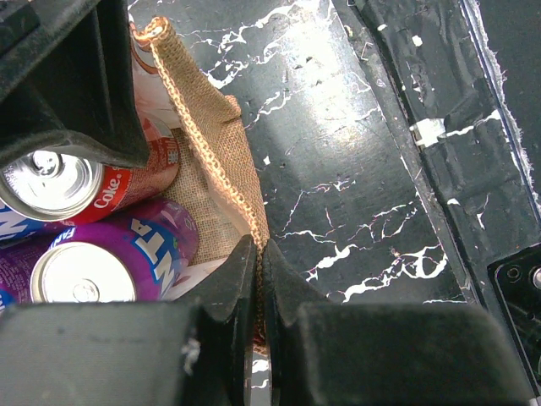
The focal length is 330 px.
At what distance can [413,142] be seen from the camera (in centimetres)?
26.2

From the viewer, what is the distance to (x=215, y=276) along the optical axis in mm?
100

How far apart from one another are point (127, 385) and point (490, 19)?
0.320 m

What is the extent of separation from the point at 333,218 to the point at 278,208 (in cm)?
4.5

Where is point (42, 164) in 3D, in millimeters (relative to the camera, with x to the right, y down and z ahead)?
(-105, -19, 156)

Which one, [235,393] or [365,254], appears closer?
[235,393]

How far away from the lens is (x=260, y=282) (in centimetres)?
12.7

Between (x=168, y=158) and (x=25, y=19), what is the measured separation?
15.8cm

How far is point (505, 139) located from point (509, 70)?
52 millimetres

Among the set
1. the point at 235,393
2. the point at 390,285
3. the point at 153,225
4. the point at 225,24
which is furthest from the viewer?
the point at 390,285

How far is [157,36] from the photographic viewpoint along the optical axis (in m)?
0.121

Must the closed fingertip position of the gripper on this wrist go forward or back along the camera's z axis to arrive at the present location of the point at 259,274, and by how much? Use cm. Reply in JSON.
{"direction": "back", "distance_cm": 2.2}

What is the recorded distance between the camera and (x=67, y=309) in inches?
1.34

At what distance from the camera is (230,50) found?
10.05 inches

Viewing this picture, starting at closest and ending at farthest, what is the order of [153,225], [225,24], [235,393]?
[235,393]
[153,225]
[225,24]

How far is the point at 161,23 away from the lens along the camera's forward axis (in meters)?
0.121

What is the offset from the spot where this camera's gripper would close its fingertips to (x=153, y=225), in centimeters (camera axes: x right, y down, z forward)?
(-6.4, -0.7, 4.7)

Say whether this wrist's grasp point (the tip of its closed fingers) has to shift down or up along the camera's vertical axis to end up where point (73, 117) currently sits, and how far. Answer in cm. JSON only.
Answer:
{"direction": "up", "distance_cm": 4.6}

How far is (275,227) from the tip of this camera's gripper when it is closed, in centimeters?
12.2

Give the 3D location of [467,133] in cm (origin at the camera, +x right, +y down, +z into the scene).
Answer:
(16.0, -5.6, 25.8)

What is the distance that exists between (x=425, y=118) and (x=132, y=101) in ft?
0.719

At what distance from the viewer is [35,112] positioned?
7.6 cm

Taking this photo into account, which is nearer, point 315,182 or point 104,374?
point 104,374

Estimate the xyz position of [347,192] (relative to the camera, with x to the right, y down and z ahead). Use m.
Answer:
(0.066, -0.010, 0.265)

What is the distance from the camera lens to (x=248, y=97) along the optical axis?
259 millimetres

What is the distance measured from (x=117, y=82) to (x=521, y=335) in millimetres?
348
